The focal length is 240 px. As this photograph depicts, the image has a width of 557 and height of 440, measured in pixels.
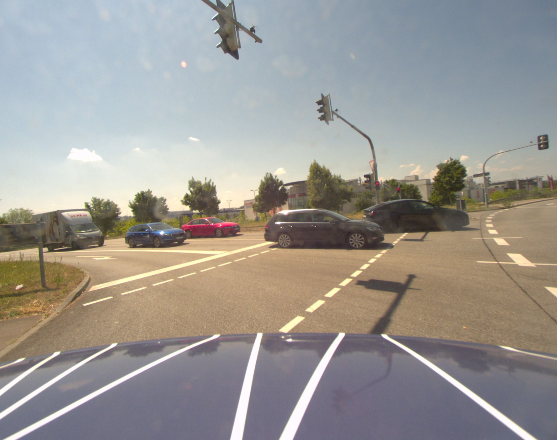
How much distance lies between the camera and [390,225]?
40.0ft

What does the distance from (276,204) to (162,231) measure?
28.0 m

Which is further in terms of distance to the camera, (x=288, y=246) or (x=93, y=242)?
(x=93, y=242)

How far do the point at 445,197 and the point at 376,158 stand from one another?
140 feet

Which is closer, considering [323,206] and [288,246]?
[288,246]

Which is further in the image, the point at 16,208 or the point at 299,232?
the point at 16,208

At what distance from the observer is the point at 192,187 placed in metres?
38.5

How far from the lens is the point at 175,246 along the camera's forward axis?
14241 millimetres

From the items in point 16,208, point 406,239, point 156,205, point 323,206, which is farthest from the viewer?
point 16,208

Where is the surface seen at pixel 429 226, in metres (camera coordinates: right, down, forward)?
(7.00, 0.29, 12.03)

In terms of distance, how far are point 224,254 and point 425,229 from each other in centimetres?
940

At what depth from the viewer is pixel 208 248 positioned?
12268mm

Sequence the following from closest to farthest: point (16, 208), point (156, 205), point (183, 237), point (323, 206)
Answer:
point (183, 237) → point (323, 206) → point (156, 205) → point (16, 208)

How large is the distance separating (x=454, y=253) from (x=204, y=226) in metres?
13.5

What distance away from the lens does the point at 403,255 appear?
833cm

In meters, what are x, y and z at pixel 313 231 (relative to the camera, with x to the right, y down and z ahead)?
(1.21, 0.39, 8.98)

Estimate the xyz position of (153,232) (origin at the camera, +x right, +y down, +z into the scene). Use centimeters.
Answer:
(-737, 74, 1360)

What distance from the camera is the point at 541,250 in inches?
327

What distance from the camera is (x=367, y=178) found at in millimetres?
16398

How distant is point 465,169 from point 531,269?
42.2m

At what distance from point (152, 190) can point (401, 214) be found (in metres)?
47.2

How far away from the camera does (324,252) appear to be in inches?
364

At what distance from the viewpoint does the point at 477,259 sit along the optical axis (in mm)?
7245
